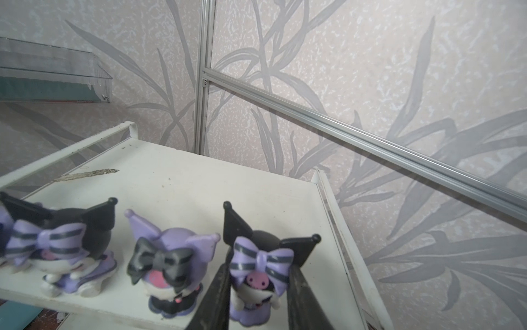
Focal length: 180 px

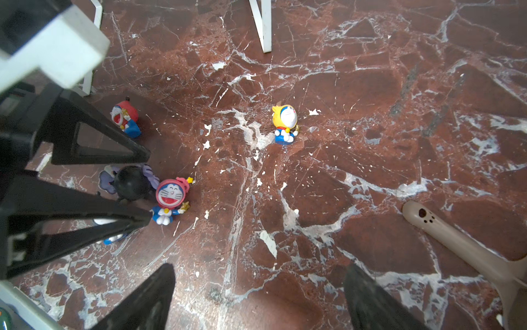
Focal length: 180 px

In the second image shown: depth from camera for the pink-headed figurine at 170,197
19.2 cm.
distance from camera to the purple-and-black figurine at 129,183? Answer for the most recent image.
19.7 cm.
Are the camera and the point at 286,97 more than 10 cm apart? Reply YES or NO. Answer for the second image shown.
YES.
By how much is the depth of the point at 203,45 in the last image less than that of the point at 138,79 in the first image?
23.8 cm.
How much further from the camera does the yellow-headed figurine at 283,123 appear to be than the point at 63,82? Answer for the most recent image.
11.7 cm.
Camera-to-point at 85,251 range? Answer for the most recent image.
20.6 cm.
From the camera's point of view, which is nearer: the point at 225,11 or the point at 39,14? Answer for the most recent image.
The point at 39,14.
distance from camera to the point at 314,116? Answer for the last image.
23.8 cm.
